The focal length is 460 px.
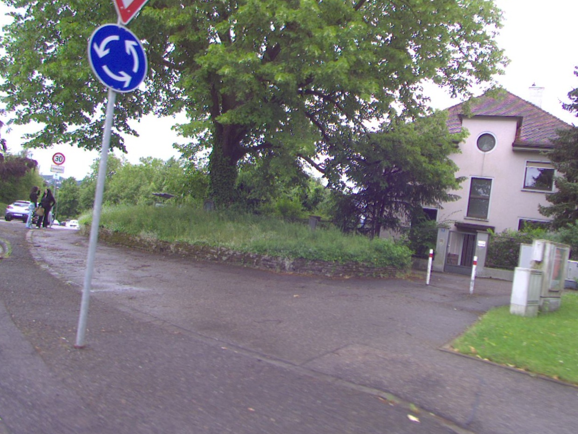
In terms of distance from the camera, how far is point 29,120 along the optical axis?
14.3 metres

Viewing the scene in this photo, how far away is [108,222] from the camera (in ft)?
54.1

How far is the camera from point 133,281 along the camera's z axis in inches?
360

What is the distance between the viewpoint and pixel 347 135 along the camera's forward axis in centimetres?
2005

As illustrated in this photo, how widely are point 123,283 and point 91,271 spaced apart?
133 centimetres

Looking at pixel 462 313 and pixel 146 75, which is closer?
pixel 146 75

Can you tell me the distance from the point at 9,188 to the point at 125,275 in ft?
202

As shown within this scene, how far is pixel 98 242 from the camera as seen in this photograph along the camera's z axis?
1587cm

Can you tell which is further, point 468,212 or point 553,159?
point 468,212

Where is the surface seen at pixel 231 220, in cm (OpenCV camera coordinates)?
(-190, 11, 1572)

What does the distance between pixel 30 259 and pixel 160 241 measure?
143 inches

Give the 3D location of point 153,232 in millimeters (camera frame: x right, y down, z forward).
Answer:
(-4065, 468, 14234)

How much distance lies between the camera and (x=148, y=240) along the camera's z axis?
46.4ft

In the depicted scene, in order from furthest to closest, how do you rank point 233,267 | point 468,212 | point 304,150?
point 468,212
point 233,267
point 304,150

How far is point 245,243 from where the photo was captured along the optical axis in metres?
12.6

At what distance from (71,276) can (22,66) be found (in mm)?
6835

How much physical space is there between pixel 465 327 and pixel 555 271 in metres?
3.23

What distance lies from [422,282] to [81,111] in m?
11.6

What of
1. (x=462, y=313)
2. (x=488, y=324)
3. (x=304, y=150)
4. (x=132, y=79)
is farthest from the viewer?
(x=304, y=150)

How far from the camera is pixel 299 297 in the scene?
874 cm

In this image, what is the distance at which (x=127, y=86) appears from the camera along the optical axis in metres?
4.58

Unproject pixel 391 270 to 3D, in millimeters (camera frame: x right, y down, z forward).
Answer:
(2909, 1446, 12742)

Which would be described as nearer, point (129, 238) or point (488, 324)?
point (488, 324)
